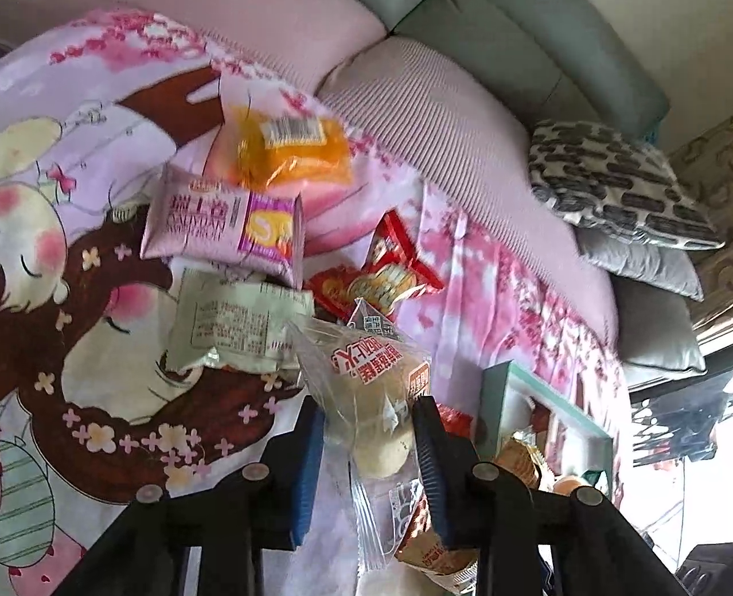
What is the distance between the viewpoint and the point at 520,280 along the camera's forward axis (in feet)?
1.375

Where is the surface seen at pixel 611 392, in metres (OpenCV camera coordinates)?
(0.422, 0.156, 0.483)

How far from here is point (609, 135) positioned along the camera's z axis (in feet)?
1.838

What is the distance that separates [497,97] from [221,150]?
2.607ft

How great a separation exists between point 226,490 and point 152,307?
143 mm

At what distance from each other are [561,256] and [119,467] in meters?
0.619

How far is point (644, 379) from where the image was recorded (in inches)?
25.37

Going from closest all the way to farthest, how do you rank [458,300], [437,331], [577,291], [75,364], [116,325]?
[75,364] → [116,325] → [437,331] → [458,300] → [577,291]

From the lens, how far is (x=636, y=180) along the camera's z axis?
474 mm

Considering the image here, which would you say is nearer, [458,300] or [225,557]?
[225,557]

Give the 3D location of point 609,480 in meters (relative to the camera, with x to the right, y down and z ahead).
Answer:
(0.337, 0.245, 0.349)

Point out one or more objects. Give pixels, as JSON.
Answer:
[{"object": "clear-wrapped bun", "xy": [376, 415]}, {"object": "sofa blanket", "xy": [51, 323]}]

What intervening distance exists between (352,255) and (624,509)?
62.1 cm

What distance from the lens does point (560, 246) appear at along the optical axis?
52.7 centimetres

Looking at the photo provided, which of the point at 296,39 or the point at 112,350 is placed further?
the point at 296,39

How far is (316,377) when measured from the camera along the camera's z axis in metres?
0.115

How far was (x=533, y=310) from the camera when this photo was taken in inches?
16.17

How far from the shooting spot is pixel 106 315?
0.507ft
